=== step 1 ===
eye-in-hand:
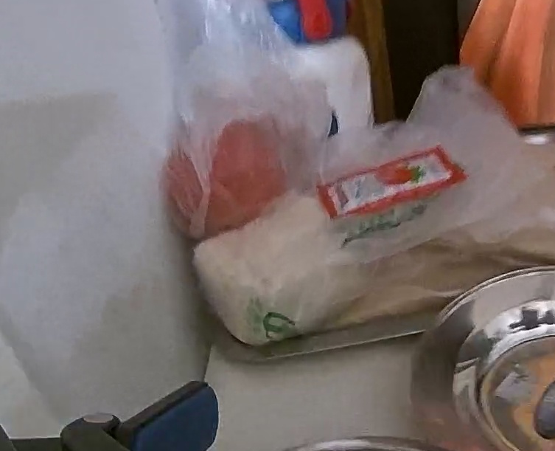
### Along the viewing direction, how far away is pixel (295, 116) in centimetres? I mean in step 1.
32.1

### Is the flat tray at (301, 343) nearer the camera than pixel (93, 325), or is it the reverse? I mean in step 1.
pixel (93, 325)

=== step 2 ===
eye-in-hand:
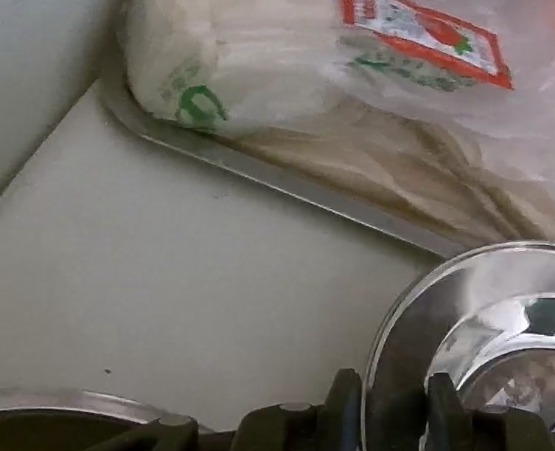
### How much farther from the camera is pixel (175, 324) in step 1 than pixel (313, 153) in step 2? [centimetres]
7.8

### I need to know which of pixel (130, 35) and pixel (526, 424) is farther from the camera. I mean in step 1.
pixel (130, 35)

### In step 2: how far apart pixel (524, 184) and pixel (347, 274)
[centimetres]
9.0

